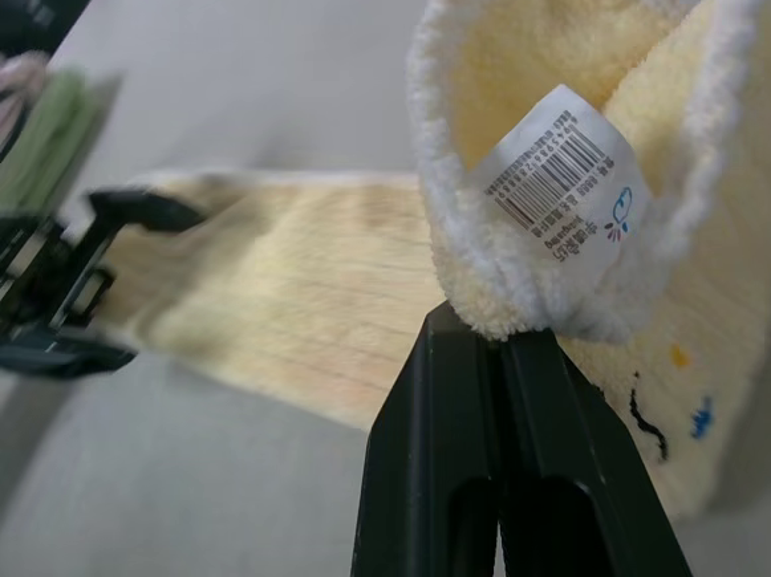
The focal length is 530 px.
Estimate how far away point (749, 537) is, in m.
0.131
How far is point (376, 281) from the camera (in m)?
0.217
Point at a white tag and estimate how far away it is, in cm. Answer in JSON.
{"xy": [558, 166], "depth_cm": 8.8}
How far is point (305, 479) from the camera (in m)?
0.203
